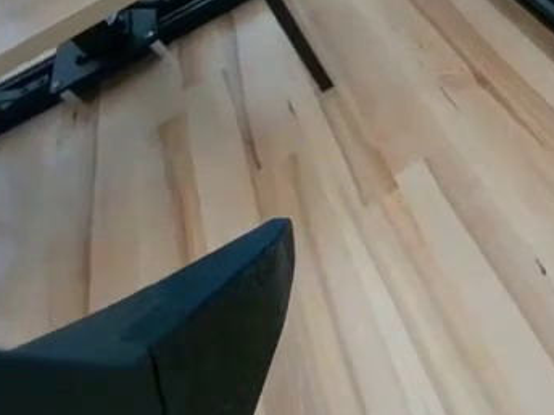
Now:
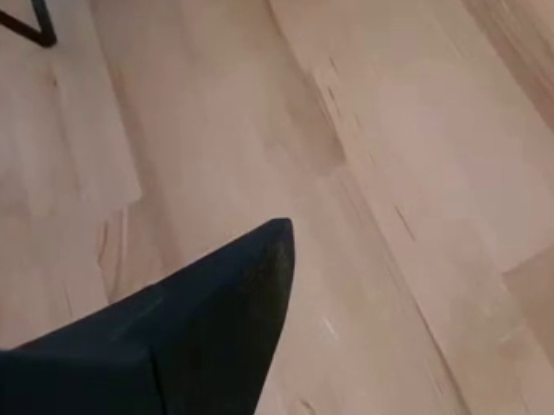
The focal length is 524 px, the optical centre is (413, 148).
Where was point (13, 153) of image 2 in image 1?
out of view
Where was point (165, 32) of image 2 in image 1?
out of view
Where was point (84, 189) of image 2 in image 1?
out of view
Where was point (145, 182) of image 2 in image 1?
out of view
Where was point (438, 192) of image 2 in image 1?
out of view
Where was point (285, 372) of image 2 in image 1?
out of view
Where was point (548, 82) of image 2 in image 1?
out of view
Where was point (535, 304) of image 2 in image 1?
out of view
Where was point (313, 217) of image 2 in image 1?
out of view
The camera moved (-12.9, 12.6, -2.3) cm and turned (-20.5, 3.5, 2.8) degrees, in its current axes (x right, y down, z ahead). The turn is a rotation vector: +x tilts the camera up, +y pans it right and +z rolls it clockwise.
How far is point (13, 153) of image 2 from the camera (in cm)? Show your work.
Match in image 1: out of view, so can't triangulate
Depth ~ 40.5 cm
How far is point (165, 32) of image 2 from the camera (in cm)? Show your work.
Match in image 1: out of view, so can't triangulate
Depth ~ 39.8 cm
